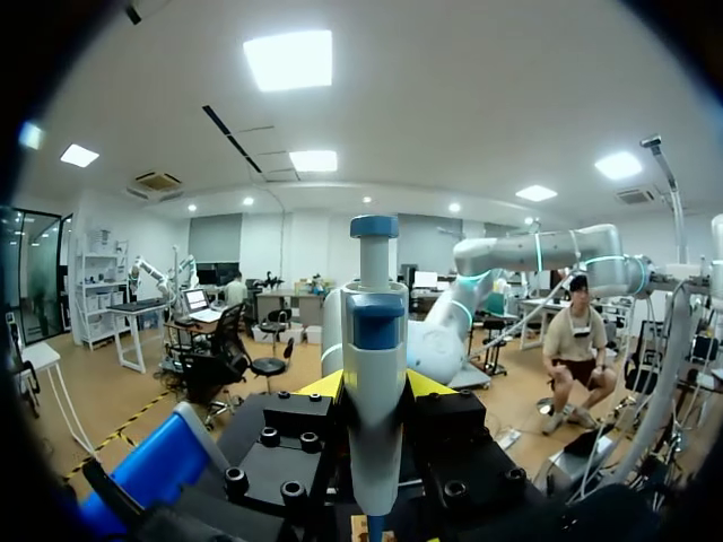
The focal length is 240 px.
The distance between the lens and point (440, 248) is 5.68 m.
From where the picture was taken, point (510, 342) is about 3.64 m away.
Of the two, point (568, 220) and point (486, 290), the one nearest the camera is point (486, 290).
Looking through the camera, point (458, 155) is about 2.58 m away.
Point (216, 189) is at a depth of 3.23 m.
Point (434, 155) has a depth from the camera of 2.67 m.
